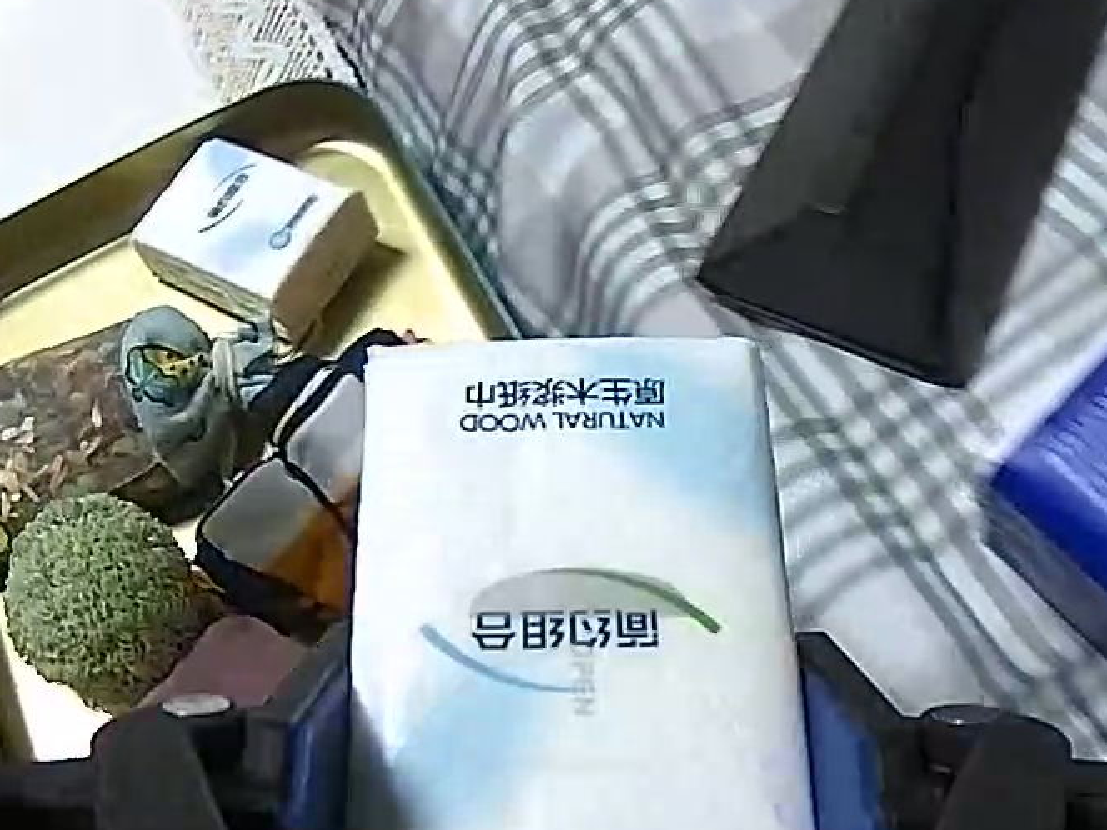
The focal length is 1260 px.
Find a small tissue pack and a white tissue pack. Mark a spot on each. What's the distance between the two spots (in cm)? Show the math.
Small tissue pack: at (255, 237), depth ≈ 39.7 cm
White tissue pack: at (579, 732), depth ≈ 11.3 cm
Gap in the image plane ≈ 13.0 cm
Depth gap = 39.7 − 11.3 = 28.4 cm
Total distance = √(gap in the image plane² + depth gap²) = √(13.0² + 28.4²) = 31.2 cm
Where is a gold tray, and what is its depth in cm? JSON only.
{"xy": [60, 274], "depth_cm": 43.9}
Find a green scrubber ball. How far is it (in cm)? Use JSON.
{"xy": [99, 605], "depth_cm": 32.2}
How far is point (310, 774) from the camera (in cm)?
10.0
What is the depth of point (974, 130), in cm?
29.8
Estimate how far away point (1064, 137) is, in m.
0.332
